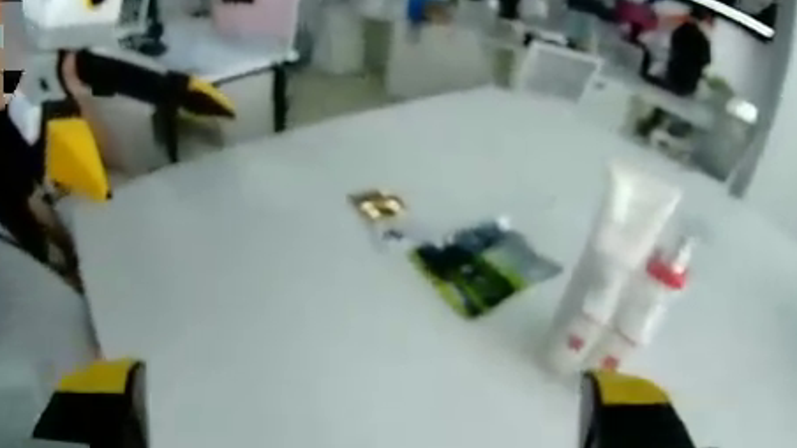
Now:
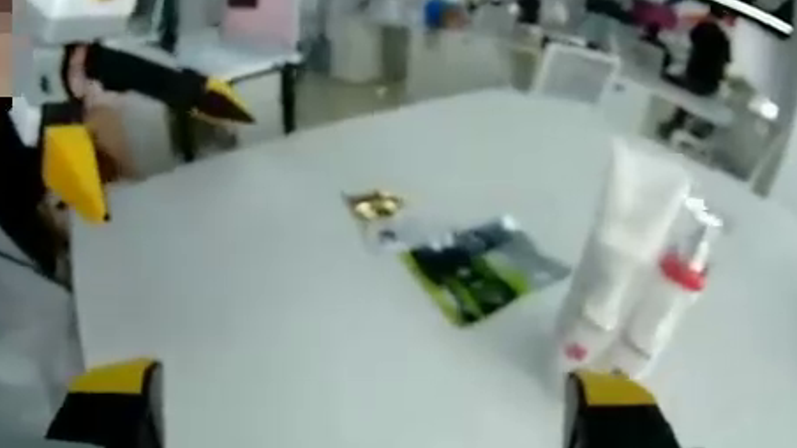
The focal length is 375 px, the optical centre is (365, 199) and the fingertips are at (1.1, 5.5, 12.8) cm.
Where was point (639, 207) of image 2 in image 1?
[632, 220]
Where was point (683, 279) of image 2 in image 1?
[667, 279]
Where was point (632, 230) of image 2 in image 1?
[625, 239]
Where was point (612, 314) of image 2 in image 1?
[607, 310]
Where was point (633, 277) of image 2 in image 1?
[626, 279]
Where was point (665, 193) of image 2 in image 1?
[655, 208]
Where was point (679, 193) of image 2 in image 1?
[667, 207]
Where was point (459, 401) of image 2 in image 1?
[469, 387]
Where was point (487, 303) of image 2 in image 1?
[489, 297]
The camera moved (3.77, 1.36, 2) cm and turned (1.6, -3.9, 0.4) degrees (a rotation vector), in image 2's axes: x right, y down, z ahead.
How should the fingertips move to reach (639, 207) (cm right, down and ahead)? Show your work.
In image 1: (632, 220)
Lens distortion: too large to triangulate
Depth by eye: about 19.2 cm
Right of the camera: about 17.3 cm
Down from the camera: about 0.5 cm
From the fingertips = (right, down, depth) - fingertips = (17.3, 0.5, 19.2) - (1.1, 5.5, 12.8) = (16.2, -5.0, 6.4) cm
Would closing now pinch that exact spot? no
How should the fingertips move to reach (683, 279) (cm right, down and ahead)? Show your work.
In image 1: (667, 279)
Lens distortion: too large to triangulate
Depth by eye: about 17.4 cm
Right of the camera: about 20.6 cm
Down from the camera: about 5.2 cm
From the fingertips = (right, down, depth) - fingertips = (20.6, 5.2, 17.4) - (1.1, 5.5, 12.8) = (19.5, -0.3, 4.6) cm
Would closing now pinch that exact spot? no
